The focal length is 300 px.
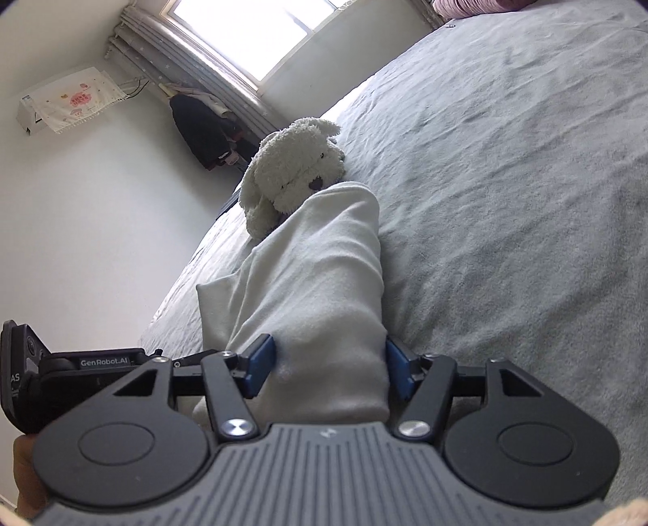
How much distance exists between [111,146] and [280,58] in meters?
1.561

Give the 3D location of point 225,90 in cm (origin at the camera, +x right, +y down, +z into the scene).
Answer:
(-83.7, -148.8, 211.0)

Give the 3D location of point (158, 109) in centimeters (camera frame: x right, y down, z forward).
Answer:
(-152.7, -145.3, 216.3)

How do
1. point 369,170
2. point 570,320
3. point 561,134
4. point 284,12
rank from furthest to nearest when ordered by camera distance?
point 284,12 > point 369,170 > point 561,134 > point 570,320

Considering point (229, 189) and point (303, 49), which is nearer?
point (303, 49)

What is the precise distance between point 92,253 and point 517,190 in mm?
1996

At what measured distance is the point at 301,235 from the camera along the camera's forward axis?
0.629 ft

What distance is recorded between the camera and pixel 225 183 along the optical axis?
2.481m

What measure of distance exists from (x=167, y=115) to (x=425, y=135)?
2.769m

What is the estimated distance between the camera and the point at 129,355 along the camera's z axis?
16.6 centimetres

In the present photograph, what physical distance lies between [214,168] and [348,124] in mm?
2130

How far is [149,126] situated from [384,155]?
8.395 ft

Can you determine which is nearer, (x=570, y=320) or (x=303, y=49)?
(x=570, y=320)

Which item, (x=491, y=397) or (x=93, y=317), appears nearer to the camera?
(x=491, y=397)

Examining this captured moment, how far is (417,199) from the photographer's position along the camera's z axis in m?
0.230

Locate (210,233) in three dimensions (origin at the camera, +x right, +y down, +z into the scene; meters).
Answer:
(-0.540, -0.163, 1.341)

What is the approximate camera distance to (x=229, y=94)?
2.125m

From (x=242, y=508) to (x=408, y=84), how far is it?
26.90 inches

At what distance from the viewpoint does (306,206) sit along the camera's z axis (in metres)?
0.203

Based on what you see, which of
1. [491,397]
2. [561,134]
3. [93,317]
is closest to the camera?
[491,397]

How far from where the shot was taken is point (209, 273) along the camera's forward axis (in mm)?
679

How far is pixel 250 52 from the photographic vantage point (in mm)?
2099

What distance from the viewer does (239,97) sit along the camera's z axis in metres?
2.144
